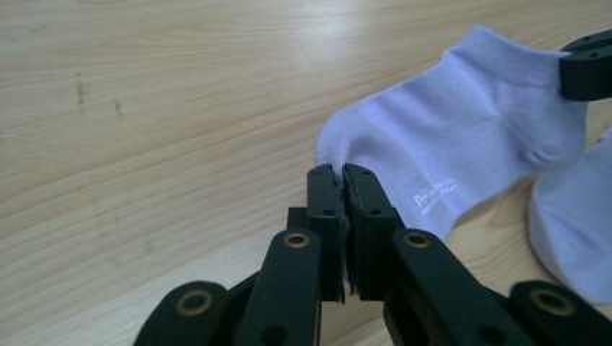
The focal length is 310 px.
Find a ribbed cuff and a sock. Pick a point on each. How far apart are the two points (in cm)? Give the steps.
Ribbed cuff: at (523, 65), depth ~ 15.1 cm
Sock: at (475, 126), depth ~ 16.8 cm
Difference in the image plane ~ 3.0 cm
Depth difference = 16.8 - 15.1 = 1.7 cm
Distance = sqrt(difference in the image plane**2 + depth difference**2) = sqrt(3.0**2 + 1.7**2) = 3.4 cm
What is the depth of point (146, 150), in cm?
18.9
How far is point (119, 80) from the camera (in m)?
0.21
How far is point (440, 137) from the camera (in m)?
0.17
